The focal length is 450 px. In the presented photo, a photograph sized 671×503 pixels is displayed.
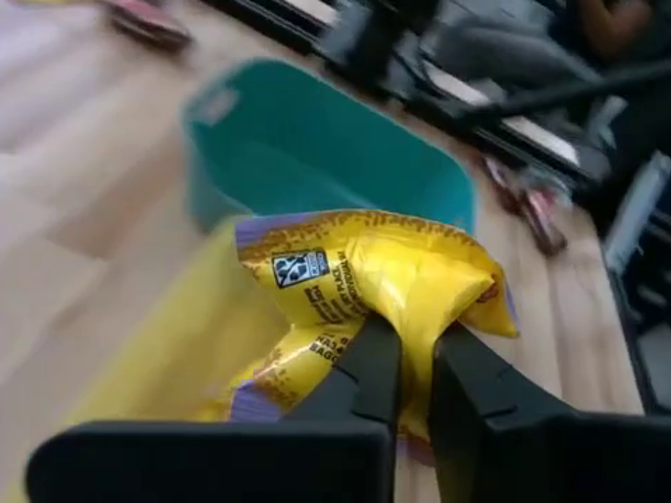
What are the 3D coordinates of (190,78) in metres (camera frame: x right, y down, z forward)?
(-0.137, -0.164, 0.441)

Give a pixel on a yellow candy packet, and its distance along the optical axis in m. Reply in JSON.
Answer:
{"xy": [379, 280], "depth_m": 0.100}

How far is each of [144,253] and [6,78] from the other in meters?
0.18

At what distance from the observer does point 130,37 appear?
17.48 inches

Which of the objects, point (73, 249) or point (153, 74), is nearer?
point (73, 249)

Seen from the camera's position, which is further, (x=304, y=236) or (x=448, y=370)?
(x=304, y=236)

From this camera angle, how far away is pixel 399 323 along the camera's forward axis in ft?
0.30

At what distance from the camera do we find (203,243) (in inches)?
12.86

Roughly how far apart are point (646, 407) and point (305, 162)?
388 millimetres

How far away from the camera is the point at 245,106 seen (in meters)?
0.37

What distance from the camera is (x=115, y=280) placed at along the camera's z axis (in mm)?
285

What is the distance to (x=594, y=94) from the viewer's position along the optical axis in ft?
1.66

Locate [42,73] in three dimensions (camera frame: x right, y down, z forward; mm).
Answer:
(-229, -140, 370)

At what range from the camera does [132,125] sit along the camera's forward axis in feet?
1.22

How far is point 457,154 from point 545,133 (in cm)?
23.6

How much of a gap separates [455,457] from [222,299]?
23.6 centimetres

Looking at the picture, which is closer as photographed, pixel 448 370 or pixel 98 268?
pixel 448 370

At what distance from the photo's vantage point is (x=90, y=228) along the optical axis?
30.1cm
